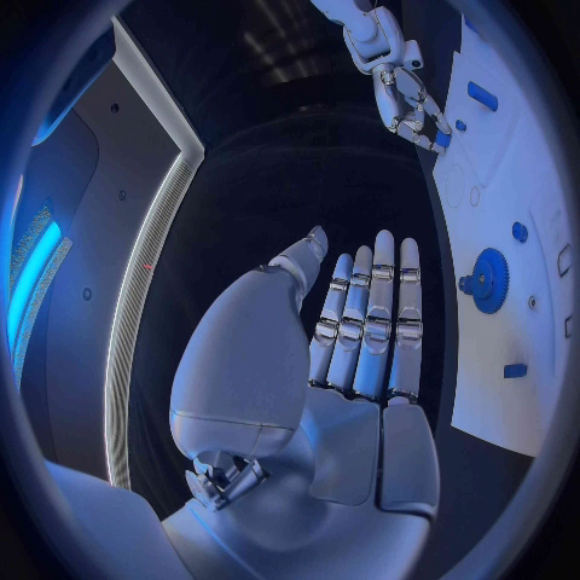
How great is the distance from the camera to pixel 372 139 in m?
0.61

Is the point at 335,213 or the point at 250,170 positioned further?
the point at 250,170

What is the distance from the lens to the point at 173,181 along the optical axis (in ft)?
3.70

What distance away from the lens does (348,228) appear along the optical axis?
0.54 m

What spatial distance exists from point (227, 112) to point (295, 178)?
1.02 meters

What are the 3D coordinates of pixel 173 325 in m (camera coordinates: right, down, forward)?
(-0.680, 0.159, 0.776)

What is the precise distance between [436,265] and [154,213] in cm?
177.7

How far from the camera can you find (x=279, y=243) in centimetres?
62.9

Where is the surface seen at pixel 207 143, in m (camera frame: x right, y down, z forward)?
(-0.879, -1.205, 1.280)

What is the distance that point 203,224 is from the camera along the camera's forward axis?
0.91 metres

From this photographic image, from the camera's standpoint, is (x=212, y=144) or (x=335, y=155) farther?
(x=212, y=144)

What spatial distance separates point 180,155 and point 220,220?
1.04 m

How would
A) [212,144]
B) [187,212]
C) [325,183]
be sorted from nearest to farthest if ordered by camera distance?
[325,183]
[187,212]
[212,144]

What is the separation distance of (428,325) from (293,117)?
1.22 meters

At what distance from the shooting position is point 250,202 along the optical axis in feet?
2.54

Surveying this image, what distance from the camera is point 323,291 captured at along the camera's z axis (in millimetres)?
522

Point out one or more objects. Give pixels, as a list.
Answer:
- gear (488, 282)

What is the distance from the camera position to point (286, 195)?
2.260ft
